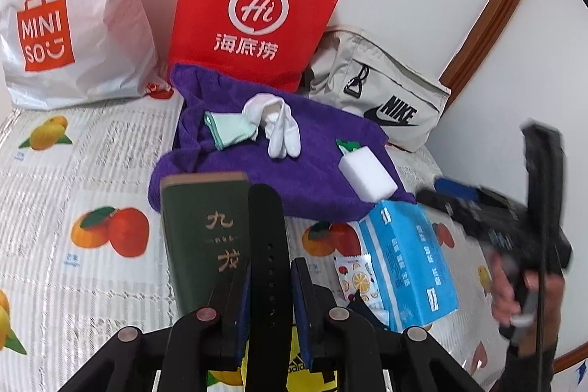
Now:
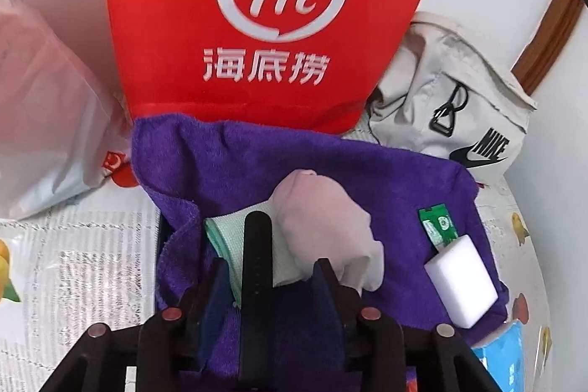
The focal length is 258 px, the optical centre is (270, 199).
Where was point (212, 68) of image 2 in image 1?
[219, 44]
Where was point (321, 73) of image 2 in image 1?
[273, 53]
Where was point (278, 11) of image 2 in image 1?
[254, 20]
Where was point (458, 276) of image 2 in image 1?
[359, 165]
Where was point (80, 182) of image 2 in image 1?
[135, 88]
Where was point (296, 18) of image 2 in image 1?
[262, 23]
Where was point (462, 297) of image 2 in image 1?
[364, 179]
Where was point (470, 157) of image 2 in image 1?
[379, 116]
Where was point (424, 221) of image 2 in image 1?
[340, 145]
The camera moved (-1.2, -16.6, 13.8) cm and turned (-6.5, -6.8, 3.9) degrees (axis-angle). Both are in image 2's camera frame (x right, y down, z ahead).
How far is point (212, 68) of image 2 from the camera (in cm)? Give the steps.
Match in image 1: (219, 44)
Lens distortion: too large to triangulate
Estimated depth ~ 16.8 cm
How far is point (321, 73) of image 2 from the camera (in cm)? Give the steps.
Match in image 1: (273, 53)
Lens distortion: too large to triangulate
Estimated depth ~ 18.8 cm
